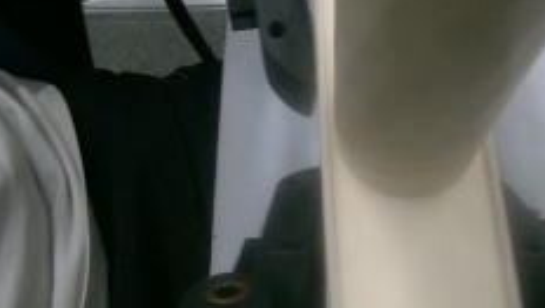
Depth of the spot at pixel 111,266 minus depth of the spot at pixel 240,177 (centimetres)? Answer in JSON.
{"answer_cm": 5.5}
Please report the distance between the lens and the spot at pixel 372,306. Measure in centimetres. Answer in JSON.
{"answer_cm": 7.4}
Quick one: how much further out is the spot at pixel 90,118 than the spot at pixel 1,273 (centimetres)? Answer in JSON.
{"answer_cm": 8.4}
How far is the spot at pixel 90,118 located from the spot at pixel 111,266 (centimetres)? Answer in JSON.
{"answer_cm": 9.1}
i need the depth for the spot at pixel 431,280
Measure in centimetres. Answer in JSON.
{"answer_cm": 7.5}
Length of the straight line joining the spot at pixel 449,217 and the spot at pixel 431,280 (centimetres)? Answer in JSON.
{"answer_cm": 1.2}
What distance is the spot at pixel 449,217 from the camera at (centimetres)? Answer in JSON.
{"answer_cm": 8.2}
